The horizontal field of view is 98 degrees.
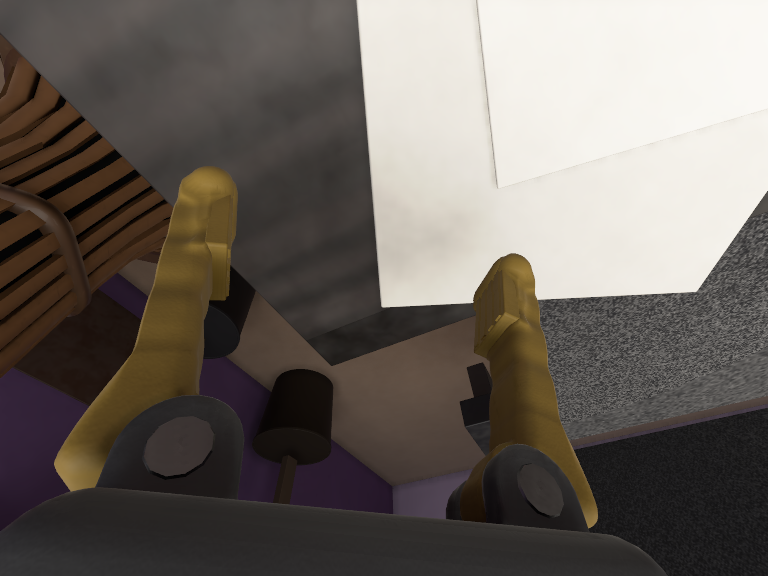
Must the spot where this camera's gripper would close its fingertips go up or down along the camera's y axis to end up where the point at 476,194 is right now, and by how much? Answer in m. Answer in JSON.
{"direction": "up", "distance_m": 0.034}

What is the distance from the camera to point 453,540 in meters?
0.043

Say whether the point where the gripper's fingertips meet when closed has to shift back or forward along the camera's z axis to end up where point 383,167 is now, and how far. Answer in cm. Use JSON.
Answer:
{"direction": "forward", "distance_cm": 3.9}

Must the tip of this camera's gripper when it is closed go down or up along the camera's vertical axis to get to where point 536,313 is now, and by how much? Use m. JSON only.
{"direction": "down", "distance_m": 0.027}

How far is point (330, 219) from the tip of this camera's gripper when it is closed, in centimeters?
7.0

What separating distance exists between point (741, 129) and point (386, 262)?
19.1 centimetres

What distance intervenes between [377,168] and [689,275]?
0.719 ft

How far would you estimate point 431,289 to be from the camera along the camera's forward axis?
0.226m

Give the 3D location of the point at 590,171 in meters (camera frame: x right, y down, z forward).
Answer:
(0.109, -0.062, 0.176)

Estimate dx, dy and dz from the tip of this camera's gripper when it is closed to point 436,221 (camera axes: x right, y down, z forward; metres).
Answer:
(0.036, -0.021, 0.059)

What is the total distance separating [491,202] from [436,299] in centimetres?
7.6

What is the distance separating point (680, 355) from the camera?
62.5 centimetres

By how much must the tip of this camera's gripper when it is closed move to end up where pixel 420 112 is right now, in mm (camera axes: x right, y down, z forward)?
(23, -65, 23)

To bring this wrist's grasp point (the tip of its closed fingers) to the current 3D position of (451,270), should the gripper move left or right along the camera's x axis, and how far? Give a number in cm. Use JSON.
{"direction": "right", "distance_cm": 4.9}

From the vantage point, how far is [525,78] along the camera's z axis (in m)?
0.147

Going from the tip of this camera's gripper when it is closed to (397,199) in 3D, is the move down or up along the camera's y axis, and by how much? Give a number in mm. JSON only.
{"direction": "up", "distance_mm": 31}

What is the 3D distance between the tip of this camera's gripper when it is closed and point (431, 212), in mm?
69

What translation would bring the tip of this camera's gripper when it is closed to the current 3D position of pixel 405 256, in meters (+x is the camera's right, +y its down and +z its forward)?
(0.019, -0.002, 0.074)

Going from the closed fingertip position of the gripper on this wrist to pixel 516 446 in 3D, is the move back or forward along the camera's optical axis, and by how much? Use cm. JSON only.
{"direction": "back", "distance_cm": 6.5}

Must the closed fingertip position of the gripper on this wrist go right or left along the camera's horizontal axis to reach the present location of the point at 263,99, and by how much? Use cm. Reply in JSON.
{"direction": "left", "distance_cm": 5.1}
